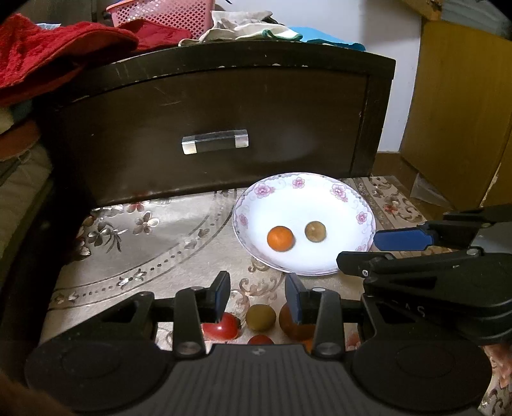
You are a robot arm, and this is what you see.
With the camera turning leftward, would whatever is at the centre of the current view leave the shot earlier or later than the beige floral-patterned cloth at 162,247?
Answer: earlier
If this photo were cropped to just its left half, would most of the beige floral-patterned cloth at 162,247 survive the crop?
Answer: yes
